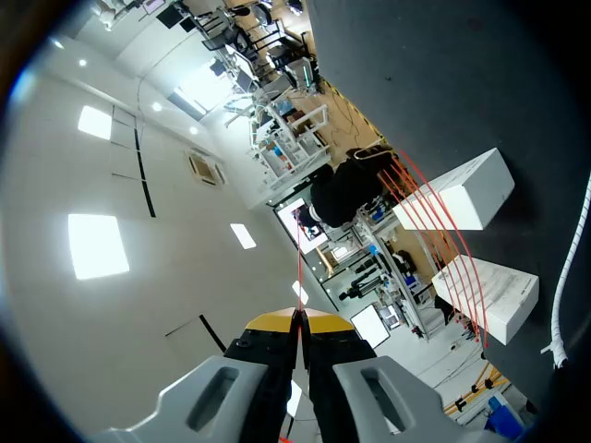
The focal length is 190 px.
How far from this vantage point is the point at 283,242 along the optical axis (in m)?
5.938

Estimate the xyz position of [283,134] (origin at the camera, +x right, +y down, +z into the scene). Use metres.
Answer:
(-0.433, -2.275, 4.439)

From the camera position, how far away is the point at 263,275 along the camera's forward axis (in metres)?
3.625

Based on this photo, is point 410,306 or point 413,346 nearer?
point 410,306

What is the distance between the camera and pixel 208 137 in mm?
4908

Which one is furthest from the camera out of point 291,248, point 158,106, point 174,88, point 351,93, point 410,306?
point 291,248

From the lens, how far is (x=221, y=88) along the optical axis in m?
4.345

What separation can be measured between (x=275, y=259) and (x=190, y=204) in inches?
98.49

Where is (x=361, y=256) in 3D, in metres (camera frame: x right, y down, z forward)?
(1.854, 0.913, 5.677)

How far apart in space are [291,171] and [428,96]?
4.316 meters

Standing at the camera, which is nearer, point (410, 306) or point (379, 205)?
point (410, 306)

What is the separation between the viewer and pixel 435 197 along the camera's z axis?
21.8 centimetres

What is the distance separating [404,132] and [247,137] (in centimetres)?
526.9

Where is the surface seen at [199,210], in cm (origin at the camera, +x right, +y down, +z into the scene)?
(-165.5, -24.8, 286.6)

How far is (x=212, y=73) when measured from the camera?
364.9 centimetres

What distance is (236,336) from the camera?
6.533 ft

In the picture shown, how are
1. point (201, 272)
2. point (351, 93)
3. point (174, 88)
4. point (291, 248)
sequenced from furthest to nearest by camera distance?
point (291, 248) → point (174, 88) → point (201, 272) → point (351, 93)

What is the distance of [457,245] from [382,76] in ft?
1.437

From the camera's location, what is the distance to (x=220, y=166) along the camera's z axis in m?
4.684

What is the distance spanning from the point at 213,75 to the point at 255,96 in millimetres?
3222

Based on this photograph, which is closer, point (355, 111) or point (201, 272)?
point (355, 111)

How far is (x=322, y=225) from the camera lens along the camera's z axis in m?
2.370

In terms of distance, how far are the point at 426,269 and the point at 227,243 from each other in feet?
11.486
